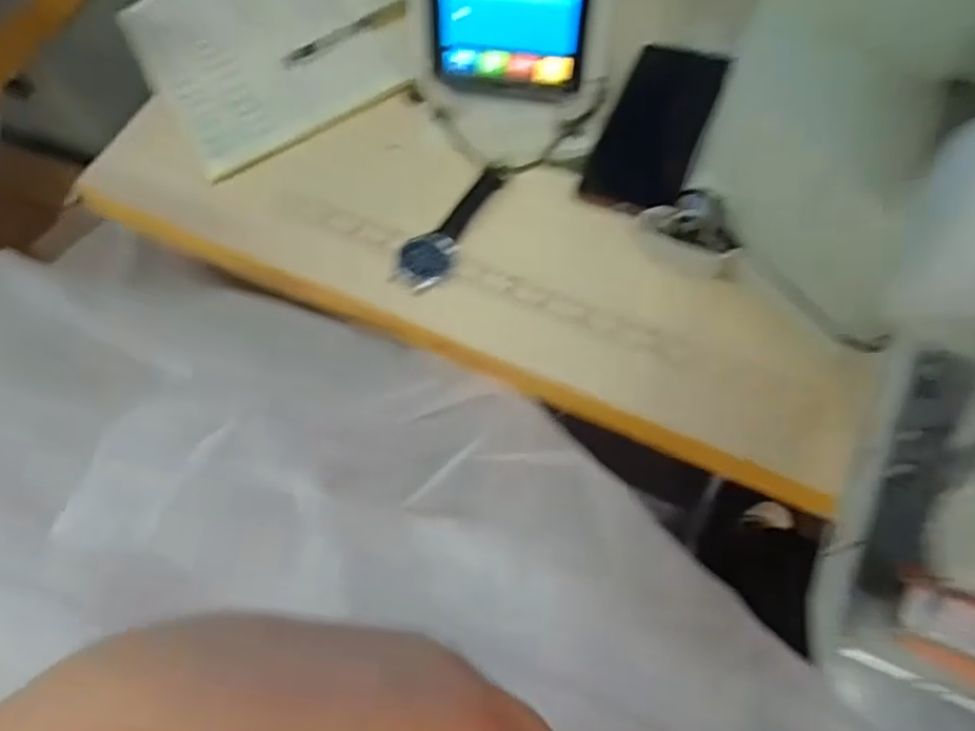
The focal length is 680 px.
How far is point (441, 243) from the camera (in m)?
0.487
